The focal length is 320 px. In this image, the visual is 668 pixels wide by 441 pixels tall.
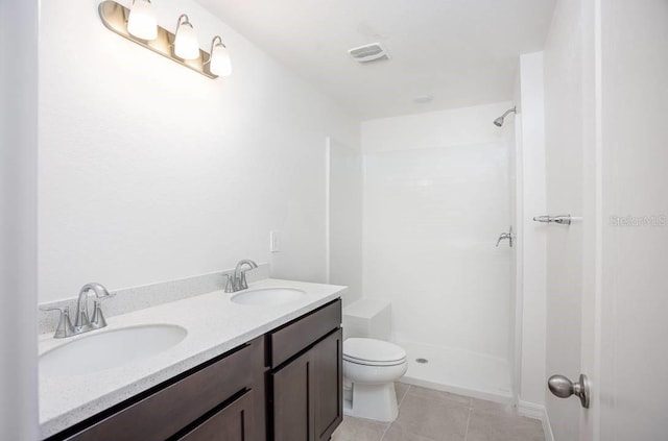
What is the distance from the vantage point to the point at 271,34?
1.86 meters

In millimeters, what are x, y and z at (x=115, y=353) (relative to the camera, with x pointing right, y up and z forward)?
(-744, -455, 1091)

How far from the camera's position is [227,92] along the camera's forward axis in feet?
5.76

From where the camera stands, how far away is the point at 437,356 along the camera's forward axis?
2969 mm

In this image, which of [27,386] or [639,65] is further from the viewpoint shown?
[639,65]

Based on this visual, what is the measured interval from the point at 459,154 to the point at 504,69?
900 mm

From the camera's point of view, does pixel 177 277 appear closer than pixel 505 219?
Yes

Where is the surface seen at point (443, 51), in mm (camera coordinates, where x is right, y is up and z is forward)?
(690, 1070, 2027)

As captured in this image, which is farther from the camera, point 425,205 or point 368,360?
point 425,205

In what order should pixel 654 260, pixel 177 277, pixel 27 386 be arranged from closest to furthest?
pixel 27 386, pixel 654 260, pixel 177 277

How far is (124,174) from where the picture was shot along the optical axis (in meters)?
1.28

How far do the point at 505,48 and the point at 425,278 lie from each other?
2.06 metres

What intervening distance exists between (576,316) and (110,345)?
5.73 feet

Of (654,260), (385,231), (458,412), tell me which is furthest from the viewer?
(385,231)

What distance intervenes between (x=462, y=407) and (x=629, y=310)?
7.08ft

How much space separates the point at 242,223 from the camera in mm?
1859

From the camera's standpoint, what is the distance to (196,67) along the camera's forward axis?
1.54 meters

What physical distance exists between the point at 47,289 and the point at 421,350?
9.50 feet

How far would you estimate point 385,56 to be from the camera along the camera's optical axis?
6.81ft

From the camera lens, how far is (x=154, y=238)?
1389mm

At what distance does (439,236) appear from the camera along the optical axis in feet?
10.3

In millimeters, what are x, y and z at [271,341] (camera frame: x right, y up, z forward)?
(-234, -455, 1205)

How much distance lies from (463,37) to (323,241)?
170 cm
